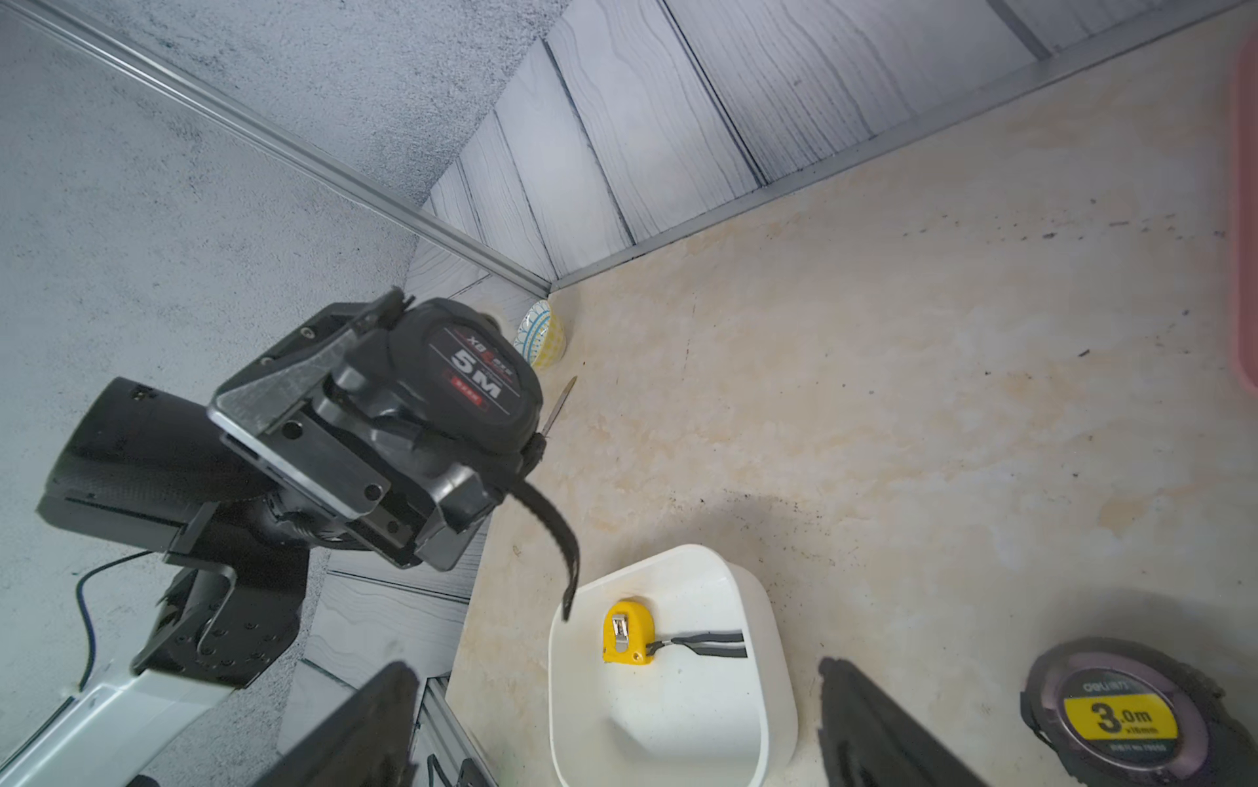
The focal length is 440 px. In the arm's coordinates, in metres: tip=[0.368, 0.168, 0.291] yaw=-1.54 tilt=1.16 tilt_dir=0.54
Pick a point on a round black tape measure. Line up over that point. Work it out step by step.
Round black tape measure: pixel (1129, 714)
Going straight down, the gripper lands at: (970, 664)
Offset right in the image ≈ 0.062 m
Offset up in the image ≈ -0.016 m
Image right, in the arm's axes = (cos(yaw), sin(yaw)) = (cos(-1.54), sin(-1.54)) = (0.031, -1.000)
Image up, in the arm's axes = (-sin(yaw), cos(yaw)) = (1.000, 0.031)
Move = offset right × image right + offset up × image up = 0.062 × (0.031, -1.000) + (-0.016) × (1.000, 0.031) = (-0.014, -0.062) m
Goal = tip + move = (0.368, 0.168) + (-0.014, -0.062) = (0.354, 0.106) m
Distance to move = √((-0.014)² + (-0.062)²) = 0.064 m
Lined up before moving (within 0.02 m)? 0.064 ≥ 0.02, so no
